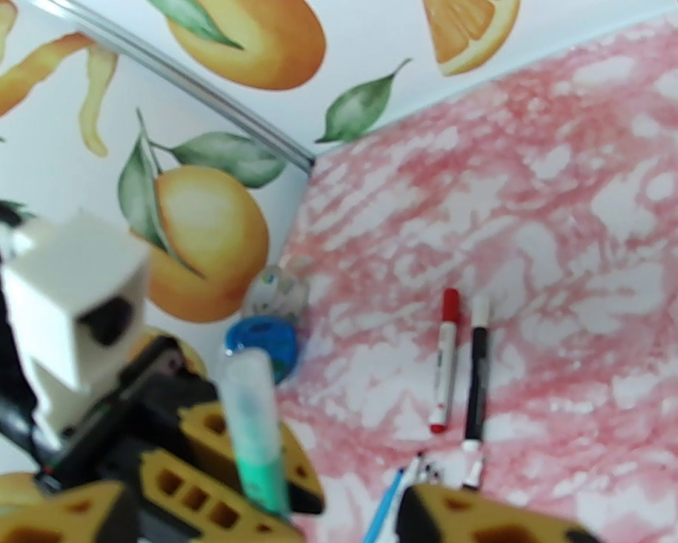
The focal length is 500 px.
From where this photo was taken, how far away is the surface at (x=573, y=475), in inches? 12.1 in.
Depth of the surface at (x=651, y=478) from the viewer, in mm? 256 mm.
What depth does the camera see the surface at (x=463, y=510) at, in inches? 3.1 in.
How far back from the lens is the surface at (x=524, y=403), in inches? 14.7 in.
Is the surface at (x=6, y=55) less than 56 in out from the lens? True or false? True.
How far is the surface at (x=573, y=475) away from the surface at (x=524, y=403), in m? 0.082 m.
